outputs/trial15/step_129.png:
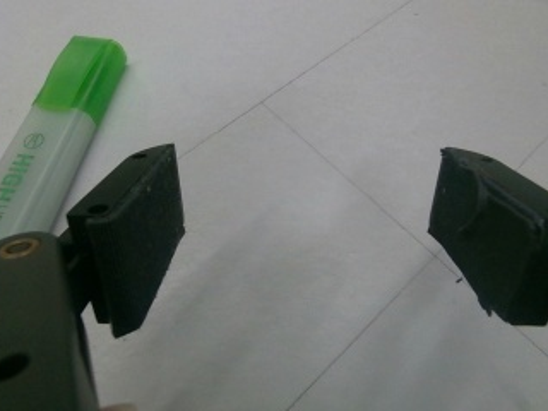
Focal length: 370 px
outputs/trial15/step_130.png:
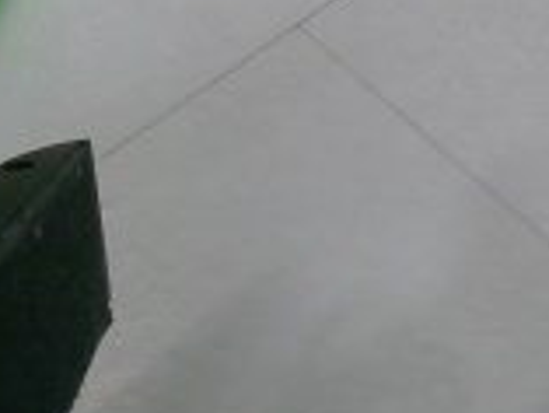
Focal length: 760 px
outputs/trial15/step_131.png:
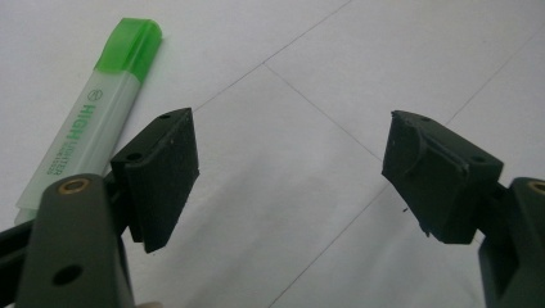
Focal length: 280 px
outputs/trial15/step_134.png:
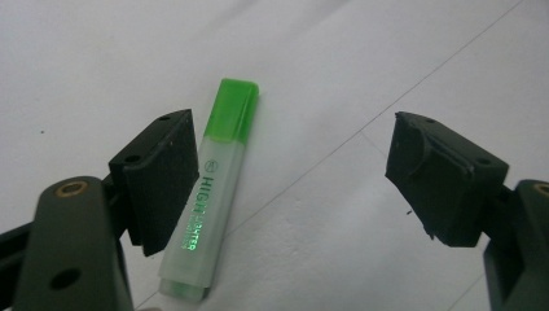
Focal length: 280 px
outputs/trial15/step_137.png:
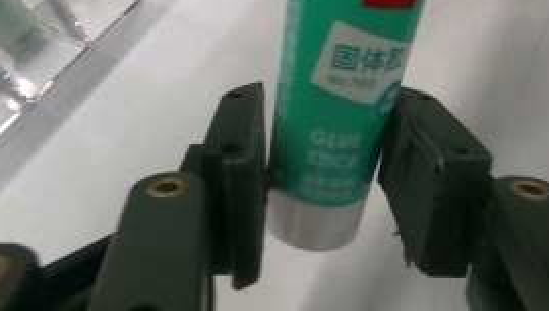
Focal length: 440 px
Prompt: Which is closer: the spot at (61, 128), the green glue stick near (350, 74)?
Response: The green glue stick near (350, 74).

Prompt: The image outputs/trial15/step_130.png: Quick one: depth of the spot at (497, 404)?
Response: 4.7 in.

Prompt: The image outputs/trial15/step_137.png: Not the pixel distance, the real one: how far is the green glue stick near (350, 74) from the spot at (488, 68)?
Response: 4.9 in.

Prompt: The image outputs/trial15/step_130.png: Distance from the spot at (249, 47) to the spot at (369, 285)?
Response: 2.3 in.

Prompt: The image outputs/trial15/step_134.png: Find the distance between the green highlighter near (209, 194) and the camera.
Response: 5.7 in.

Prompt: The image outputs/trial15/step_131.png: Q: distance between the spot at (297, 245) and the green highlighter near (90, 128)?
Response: 4.2 in.

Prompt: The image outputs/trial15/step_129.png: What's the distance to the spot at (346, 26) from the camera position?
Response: 7.1 in.

